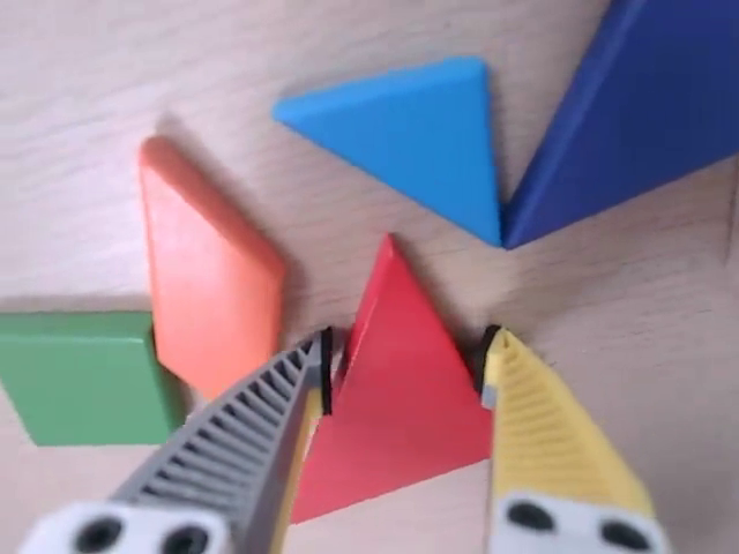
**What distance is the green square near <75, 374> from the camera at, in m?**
0.111

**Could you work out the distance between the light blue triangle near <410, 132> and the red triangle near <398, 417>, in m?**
0.070

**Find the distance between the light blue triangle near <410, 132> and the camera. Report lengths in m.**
0.084

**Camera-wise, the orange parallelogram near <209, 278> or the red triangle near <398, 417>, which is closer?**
orange parallelogram

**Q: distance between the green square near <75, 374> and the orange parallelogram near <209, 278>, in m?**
0.039

